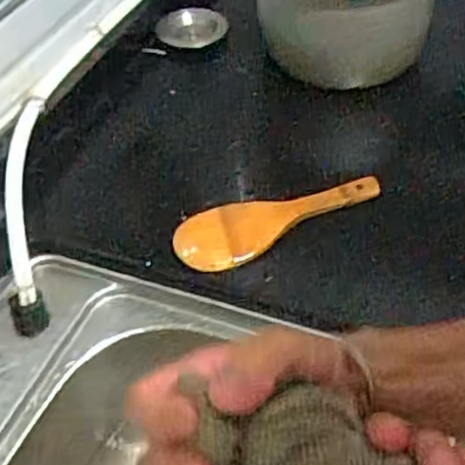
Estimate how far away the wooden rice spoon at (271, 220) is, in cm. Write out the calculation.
Edge pixels: (172, 246), (380, 192)
Actual size across the view ≈ 20.2 cm
Size in the image = √((380 - 172)² + (246 - 192)²) = 215 px
Focal length ≈ 680 px
Distance = focal length × actual size / size in the image = 680 × 20.2 / 215 = 63.9 cm
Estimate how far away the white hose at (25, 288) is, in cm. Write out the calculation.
Edge pixels: (27, 101), (33, 337)
Actual size across the view ≈ 21.9 cm
Size in the image = √((33 - 27)² + (337 - 101)²) = 236 px
Distance = focal length × actual size / size in the image = 680 × 21.9 / 236 = 63.1 cm
